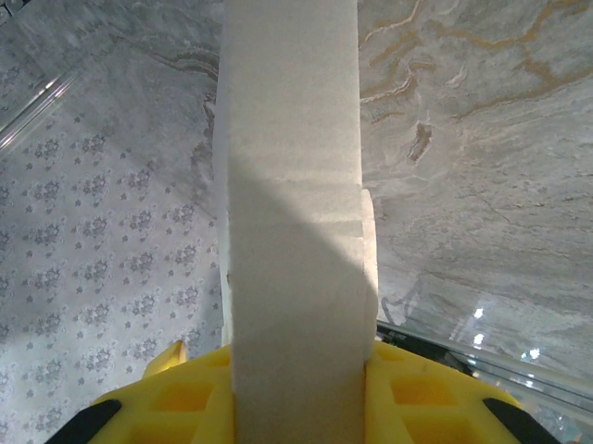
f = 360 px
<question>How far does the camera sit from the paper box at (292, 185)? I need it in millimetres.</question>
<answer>68 mm</answer>
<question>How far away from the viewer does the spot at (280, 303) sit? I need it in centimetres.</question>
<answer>6.7 cm</answer>
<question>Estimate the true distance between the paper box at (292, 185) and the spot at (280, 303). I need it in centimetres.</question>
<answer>2.2 cm</answer>
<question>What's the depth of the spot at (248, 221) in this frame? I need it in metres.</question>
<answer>0.066 m</answer>
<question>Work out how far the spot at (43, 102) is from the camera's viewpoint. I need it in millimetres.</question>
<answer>718 mm</answer>
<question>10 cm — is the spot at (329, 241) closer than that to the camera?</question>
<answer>yes</answer>
